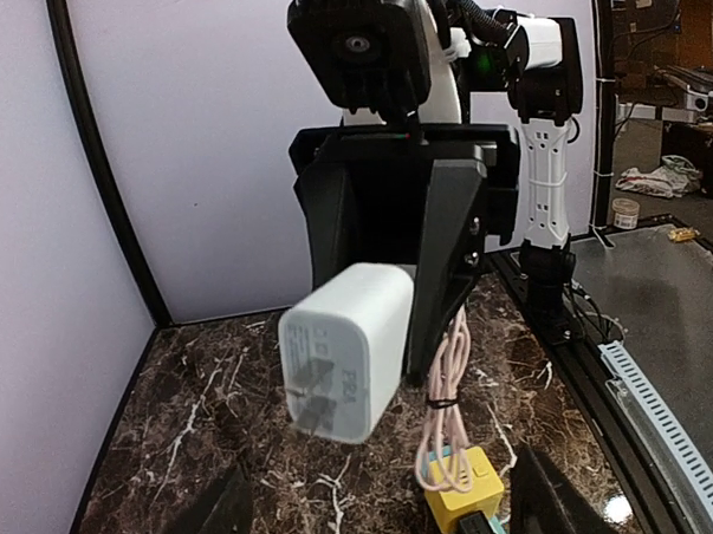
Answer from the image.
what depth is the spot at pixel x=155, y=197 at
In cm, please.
It's 74 centimeters away.
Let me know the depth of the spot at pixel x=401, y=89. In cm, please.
I'd say 12 centimeters.
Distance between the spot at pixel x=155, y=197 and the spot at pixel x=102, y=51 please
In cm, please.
Straight line: 32 centimeters.
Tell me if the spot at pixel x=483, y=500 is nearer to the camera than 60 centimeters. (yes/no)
Yes
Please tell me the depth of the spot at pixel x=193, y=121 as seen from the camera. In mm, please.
Roughly 673 millimeters.
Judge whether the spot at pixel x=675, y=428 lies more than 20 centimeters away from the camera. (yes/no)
Yes
